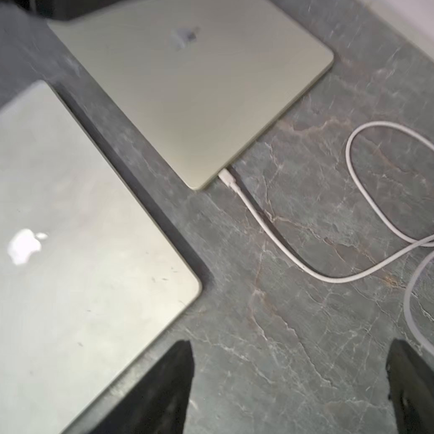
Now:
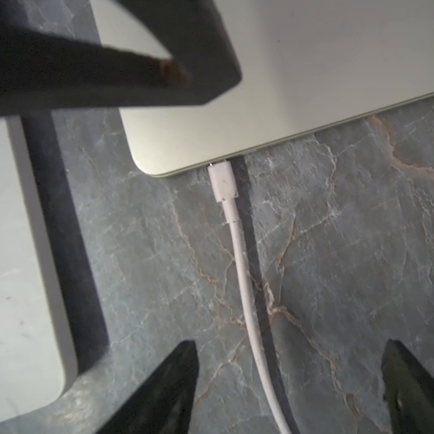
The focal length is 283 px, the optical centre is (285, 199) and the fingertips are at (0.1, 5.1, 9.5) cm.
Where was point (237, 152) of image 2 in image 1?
[227, 162]
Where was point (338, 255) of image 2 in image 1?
[291, 182]
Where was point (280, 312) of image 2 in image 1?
[277, 219]
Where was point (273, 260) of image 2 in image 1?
[263, 199]
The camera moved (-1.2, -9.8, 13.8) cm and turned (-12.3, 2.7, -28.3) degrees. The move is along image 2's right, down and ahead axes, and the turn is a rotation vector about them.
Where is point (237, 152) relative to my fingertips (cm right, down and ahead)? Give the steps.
In image 1: (227, 162)
Lens distortion: small
Corrected for the turn = (227, 162) rotated by (12.3, -2.7, 28.3) degrees = (251, 70)
Shift in y = 70 − 152 = -82 px
Pixels from centre = 70 − 199 = -129 px
Depth = (focal length × move down − pixels from centre × move ahead) / shift = (283 × (-9.8) − (-129) × 13.8) / (-82) = (-2773.4 − (-1780.2)) / (-82) = -993.2 / (-82) = 12.1 cm
Right of the camera = (x − centre x) × depth / focal length = (237 − 285) × 12.1 / 283 = -2.1 cm
Down from the camera = (y − centre y) × depth / focal length = (152 − 199) × 12.1 / 283 = -2.0 cm
From the fingertips = (right, down, depth) − fingertips = (-2.1, -2.0, 12.1) − (0.1, 5.1, 9.5) = (-2.2, -7.1, 2.6) cm
Between the fingers? no
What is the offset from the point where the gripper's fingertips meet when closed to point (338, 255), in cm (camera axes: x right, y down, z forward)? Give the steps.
In image 1: (291, 182)
Lens distortion: small
Corrected for the turn = (291, 182) rotated by (12.3, -2.7, 28.3) degrees = (301, 124)
Shift in y = 124 − 255 = -131 px
Pixels from centre = 124 − 199 = -75 px
Depth = (focal length × move down − pixels from centre × move ahead) / shift = (283 × (-9.8) − (-75) × 13.8) / (-131) = (-2773.4 − (-1035)) / (-131) = -1738.4 / (-131) = 13.3 cm
Right of the camera ≈ 2.5 cm
Down from the camera ≈ 2.4 cm
From the fingertips = (right, down, depth) − fingertips = (2.5, 2.4, 13.3) − (0.1, 5.1, 9.5) = (2.4, -2.7, 3.8) cm
Between the fingers? no
